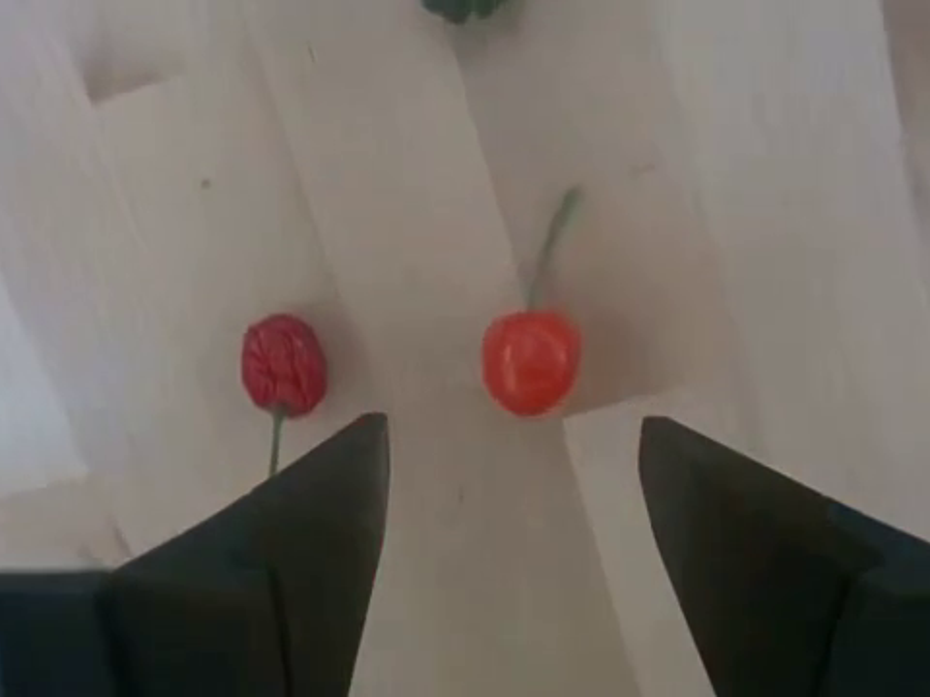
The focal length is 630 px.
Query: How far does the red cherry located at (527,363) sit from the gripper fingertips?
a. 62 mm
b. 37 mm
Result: b. 37 mm
